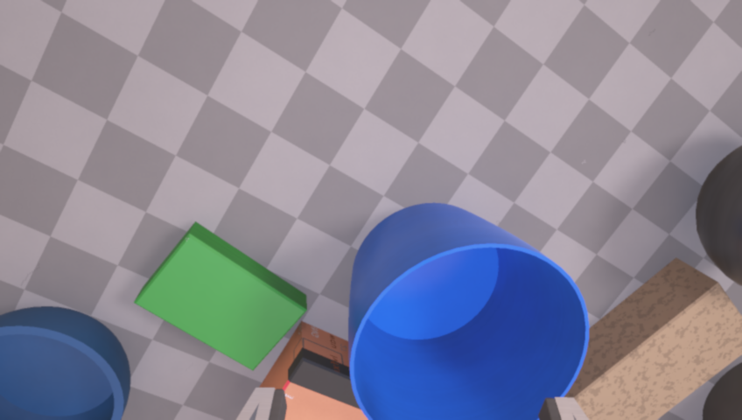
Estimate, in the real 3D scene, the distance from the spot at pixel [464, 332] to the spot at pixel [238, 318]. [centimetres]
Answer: 9.5
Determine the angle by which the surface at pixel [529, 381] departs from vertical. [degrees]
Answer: 5
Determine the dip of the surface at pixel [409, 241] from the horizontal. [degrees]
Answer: 84
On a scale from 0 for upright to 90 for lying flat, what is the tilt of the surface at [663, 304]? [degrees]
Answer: 0
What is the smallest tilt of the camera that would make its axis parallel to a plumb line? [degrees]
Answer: 22
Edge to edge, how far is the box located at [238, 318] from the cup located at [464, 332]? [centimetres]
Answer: 1.7
